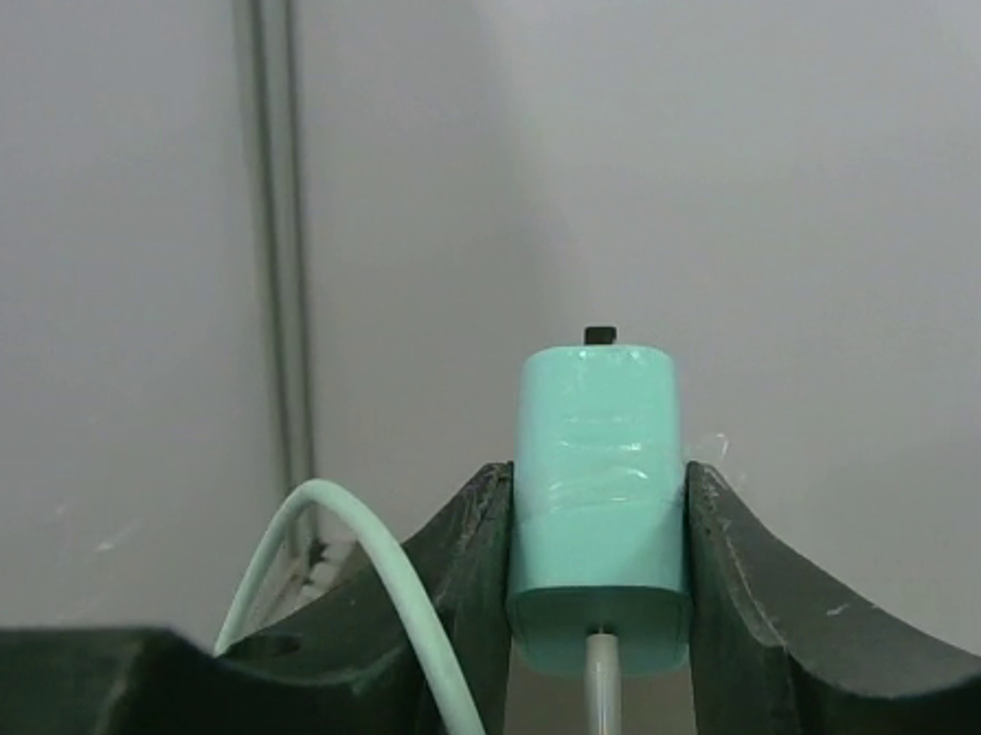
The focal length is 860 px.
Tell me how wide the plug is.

approx. 2.5 centimetres

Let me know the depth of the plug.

approx. 12.8 centimetres

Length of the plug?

approx. 4.4 centimetres

